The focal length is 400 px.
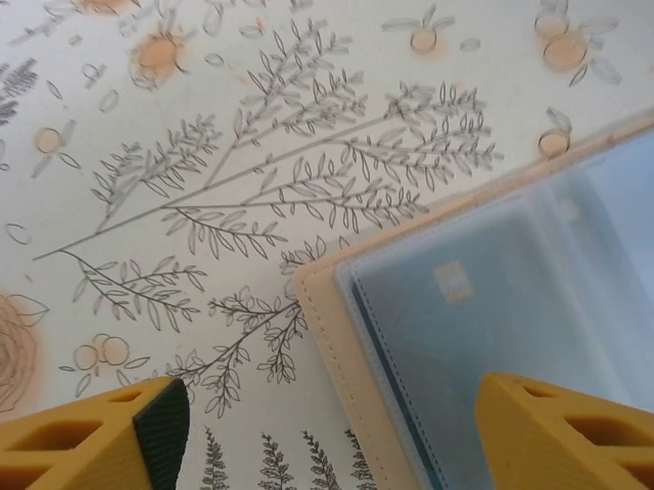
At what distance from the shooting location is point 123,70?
140 millimetres

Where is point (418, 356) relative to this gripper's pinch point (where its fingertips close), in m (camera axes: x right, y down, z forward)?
(0.026, -0.002, 0.025)

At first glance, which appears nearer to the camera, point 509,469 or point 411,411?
point 509,469

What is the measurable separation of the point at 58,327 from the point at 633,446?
0.15 meters

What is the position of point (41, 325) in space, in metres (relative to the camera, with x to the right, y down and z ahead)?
(-0.095, 0.027, 0.134)

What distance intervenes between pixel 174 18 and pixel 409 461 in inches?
6.46

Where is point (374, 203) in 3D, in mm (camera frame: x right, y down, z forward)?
(16, -13, 126)

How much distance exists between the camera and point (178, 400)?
90mm

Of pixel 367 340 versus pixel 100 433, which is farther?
pixel 367 340

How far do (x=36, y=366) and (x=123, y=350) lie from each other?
1.24 inches

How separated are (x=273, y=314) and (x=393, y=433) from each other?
50 millimetres

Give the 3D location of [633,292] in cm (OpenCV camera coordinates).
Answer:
(8.9, 1.4, 11.4)

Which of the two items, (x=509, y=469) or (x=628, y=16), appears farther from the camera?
(x=628, y=16)

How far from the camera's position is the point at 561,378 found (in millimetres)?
114

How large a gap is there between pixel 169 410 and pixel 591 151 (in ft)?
0.44

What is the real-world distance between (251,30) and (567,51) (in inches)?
4.00

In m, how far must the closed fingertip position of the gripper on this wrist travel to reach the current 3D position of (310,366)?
0.03

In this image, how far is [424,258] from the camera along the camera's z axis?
0.400 ft

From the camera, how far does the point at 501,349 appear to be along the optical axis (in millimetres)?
116

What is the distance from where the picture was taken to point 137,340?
130 millimetres

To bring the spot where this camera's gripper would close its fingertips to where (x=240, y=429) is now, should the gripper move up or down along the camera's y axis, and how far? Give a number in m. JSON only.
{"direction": "down", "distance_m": 0.022}

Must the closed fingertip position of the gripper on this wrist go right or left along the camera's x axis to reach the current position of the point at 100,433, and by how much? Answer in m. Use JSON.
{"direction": "left", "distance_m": 0.039}

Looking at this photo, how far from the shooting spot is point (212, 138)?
0.439ft

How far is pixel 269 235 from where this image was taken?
12.8 centimetres

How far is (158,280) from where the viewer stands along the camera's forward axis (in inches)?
5.16
